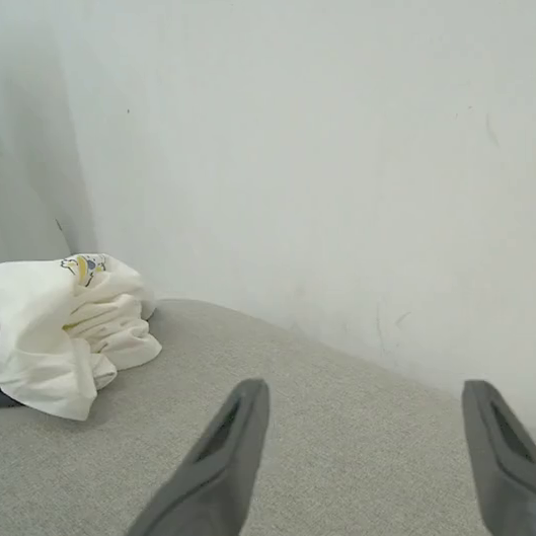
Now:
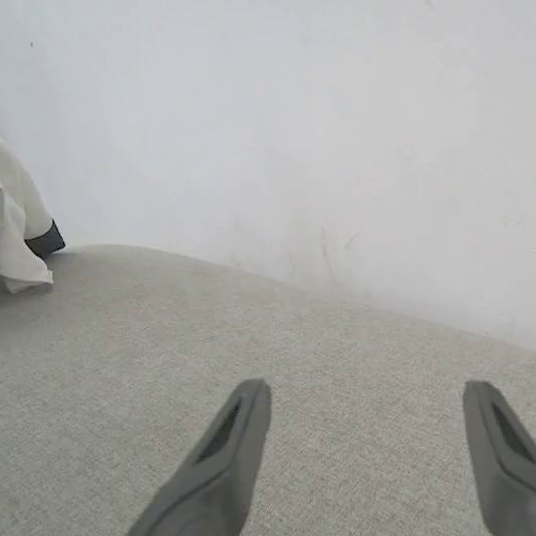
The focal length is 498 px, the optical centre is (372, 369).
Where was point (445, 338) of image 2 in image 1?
hidden
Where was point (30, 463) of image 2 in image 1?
hidden
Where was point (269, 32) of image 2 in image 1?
[350, 140]
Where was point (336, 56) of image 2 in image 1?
[408, 167]
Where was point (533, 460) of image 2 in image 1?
on the gripper
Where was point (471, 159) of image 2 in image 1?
[518, 266]
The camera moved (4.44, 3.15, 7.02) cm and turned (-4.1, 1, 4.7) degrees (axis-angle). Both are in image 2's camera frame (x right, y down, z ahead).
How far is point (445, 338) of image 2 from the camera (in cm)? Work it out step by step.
In image 1: hidden, so can't triangulate
Depth ≈ 35.1 cm
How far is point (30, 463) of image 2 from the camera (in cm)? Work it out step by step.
In image 1: hidden, so can't triangulate
Depth ≈ 22.8 cm
